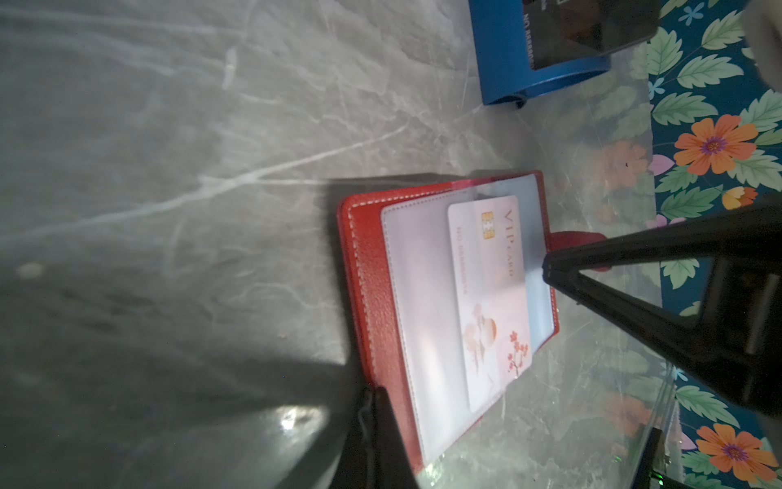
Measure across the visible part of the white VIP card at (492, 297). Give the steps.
Actual size ~ 8.9 cm
Edge pixels: (482, 200), (503, 391)
Size in pixels = sqrt((503 - 482)**2 + (391 - 200)**2) = 192 px
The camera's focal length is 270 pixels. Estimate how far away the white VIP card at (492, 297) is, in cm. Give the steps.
Depth = focal length * actual size / size in pixels = 270 * 8.9 / 192 = 12.5 cm
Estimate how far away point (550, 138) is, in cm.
19.8
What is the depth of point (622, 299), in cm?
12.1
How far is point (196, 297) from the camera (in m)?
0.068
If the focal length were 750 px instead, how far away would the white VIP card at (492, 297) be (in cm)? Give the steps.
Depth = focal length * actual size / size in pixels = 750 * 8.9 / 192 = 34.8 cm
